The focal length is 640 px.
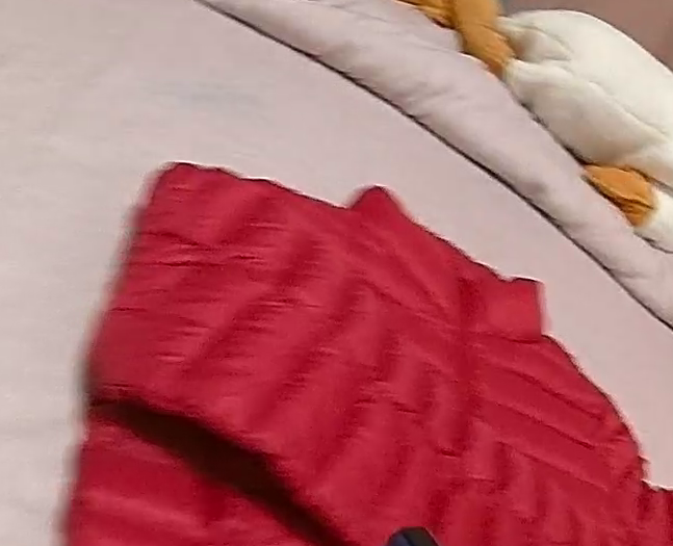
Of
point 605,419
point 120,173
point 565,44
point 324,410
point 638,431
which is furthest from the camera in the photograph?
point 565,44

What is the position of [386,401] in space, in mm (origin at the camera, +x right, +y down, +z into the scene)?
(24, 58, 293)

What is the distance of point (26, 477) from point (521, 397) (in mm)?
335

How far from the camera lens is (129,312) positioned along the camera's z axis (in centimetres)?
25.9

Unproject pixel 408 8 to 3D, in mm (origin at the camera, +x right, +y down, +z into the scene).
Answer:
(135, -413, 956)

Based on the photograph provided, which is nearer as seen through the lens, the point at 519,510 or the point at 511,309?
the point at 519,510

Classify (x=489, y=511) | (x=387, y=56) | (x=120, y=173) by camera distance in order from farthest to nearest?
(x=387, y=56), (x=120, y=173), (x=489, y=511)

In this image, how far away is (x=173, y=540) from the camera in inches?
8.47

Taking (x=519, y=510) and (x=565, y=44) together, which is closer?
(x=519, y=510)

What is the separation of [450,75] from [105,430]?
2.158 feet

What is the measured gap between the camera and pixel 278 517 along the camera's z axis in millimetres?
247

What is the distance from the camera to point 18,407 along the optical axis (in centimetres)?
23.6

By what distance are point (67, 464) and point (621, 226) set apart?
83.2cm

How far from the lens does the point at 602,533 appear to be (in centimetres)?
36.9

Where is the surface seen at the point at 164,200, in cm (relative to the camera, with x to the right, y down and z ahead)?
(-8.7, -3.8, 32.1)

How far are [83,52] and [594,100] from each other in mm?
707

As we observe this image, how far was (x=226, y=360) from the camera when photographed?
250 mm

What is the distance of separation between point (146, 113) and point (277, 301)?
226 millimetres

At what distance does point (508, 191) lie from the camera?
79.8 cm

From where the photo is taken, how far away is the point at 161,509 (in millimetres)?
221

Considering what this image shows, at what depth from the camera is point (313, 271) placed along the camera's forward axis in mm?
334

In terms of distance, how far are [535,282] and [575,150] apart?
0.479m
